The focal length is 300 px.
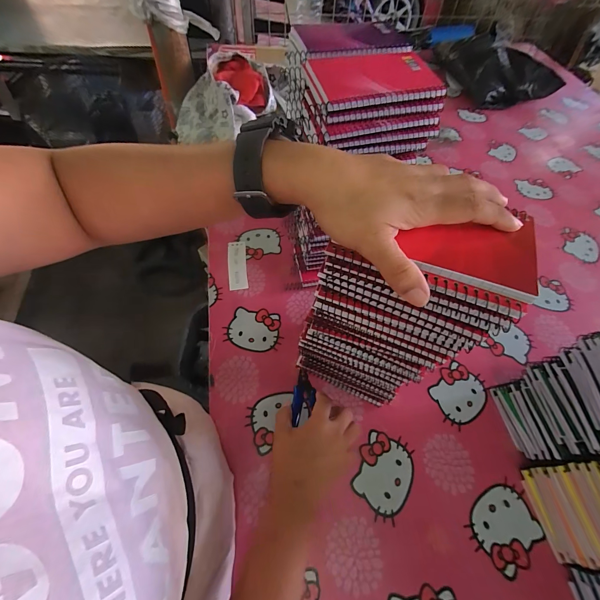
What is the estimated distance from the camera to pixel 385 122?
12.49 inches

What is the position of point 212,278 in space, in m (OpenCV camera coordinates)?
(-0.153, -0.037, 0.520)

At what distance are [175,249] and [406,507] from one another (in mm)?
1538

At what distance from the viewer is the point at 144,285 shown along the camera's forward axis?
1.44 meters

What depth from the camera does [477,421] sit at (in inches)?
16.27

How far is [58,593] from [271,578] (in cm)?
17.3

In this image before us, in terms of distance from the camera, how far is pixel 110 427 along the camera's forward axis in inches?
7.53

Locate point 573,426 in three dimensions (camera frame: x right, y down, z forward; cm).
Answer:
(29.7, 13.8, 32.5)

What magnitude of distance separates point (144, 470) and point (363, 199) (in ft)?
0.74

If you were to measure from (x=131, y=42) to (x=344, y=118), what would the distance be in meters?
1.46

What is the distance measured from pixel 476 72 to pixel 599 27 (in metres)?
0.84

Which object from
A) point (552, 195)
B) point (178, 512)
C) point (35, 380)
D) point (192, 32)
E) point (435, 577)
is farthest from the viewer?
point (552, 195)

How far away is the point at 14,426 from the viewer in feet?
0.49

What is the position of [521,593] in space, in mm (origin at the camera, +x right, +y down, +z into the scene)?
(240, 319, 325)

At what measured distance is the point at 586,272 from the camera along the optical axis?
56.5cm

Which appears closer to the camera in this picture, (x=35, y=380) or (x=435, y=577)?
(x=35, y=380)

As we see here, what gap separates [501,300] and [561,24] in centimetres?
162.4

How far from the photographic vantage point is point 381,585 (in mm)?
322

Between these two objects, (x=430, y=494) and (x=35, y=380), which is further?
(x=430, y=494)

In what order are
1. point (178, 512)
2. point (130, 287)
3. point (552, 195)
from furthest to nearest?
1. point (130, 287)
2. point (552, 195)
3. point (178, 512)

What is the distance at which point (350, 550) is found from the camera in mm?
337

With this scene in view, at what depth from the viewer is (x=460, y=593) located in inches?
12.68
